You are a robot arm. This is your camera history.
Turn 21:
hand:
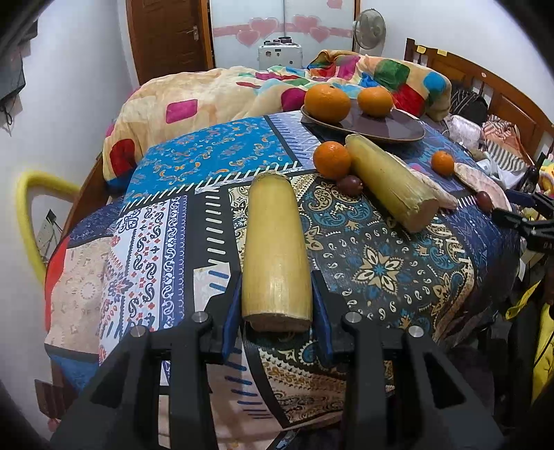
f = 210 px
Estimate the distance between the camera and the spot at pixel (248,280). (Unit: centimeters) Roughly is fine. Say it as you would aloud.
ten centimetres
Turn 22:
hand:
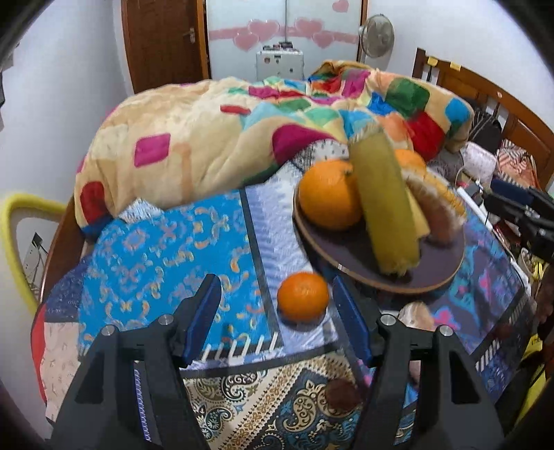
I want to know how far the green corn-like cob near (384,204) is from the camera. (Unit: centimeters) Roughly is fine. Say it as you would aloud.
thirteen centimetres
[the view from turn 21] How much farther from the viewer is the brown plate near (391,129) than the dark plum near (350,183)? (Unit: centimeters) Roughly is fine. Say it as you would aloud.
ten centimetres
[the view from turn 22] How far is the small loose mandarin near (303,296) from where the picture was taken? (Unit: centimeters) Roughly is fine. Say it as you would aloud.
thirteen centimetres
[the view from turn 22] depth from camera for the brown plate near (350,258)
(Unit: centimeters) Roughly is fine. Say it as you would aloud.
seventeen centimetres
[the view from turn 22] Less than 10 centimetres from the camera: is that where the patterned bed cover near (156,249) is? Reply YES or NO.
NO
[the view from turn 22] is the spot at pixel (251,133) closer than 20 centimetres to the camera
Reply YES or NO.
NO
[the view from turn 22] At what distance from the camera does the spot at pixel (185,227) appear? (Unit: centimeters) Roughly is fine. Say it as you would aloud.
twenty-one centimetres
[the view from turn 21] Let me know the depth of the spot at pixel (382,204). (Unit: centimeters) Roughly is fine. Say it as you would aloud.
sixteen centimetres
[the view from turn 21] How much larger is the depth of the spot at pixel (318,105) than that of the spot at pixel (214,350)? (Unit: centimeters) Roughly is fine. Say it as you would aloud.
nineteen centimetres
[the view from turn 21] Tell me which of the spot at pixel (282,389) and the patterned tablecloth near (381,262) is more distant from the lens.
the patterned tablecloth near (381,262)
